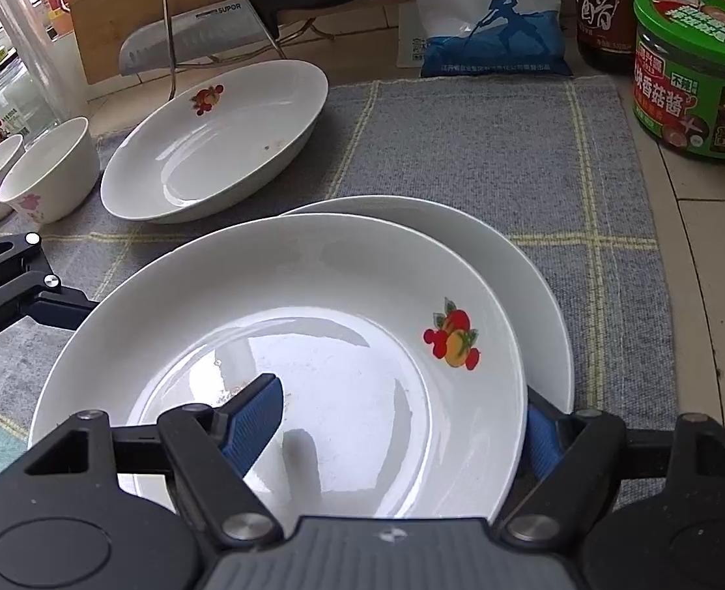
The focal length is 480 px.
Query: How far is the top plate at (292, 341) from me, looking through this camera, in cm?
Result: 18.0
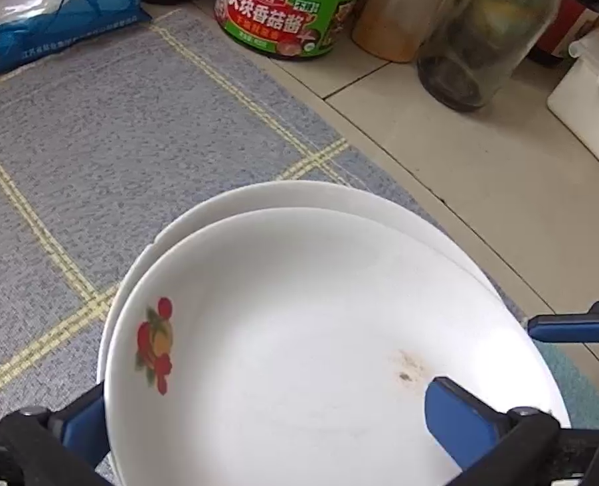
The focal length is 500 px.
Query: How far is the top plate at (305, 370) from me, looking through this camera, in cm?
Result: 17.0
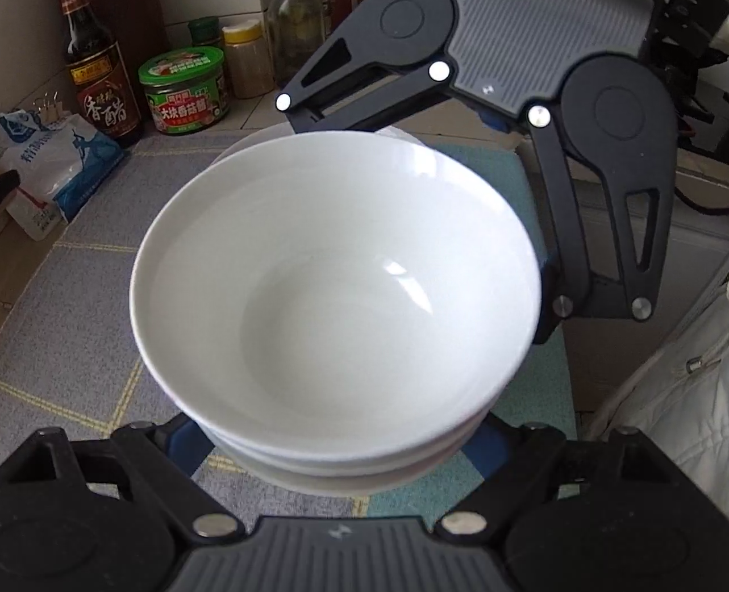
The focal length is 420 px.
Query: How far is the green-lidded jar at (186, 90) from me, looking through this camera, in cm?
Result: 39.6
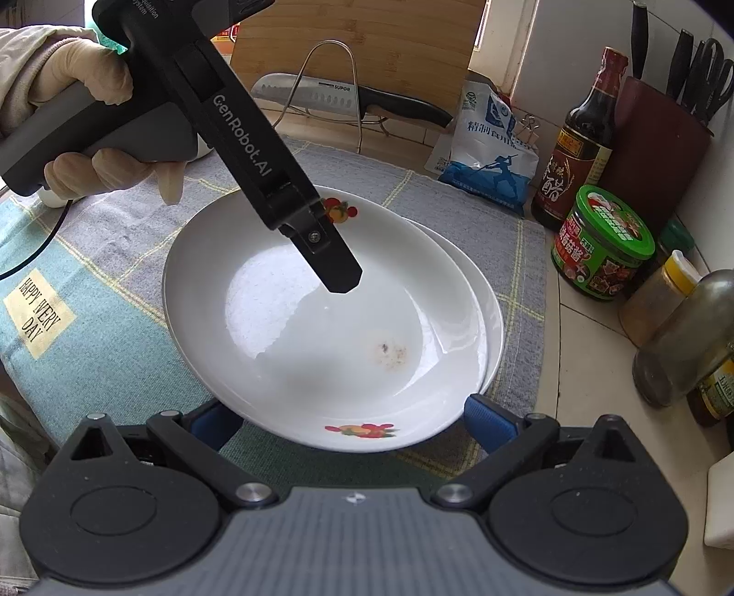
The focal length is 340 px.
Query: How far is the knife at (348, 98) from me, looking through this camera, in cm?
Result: 39.0
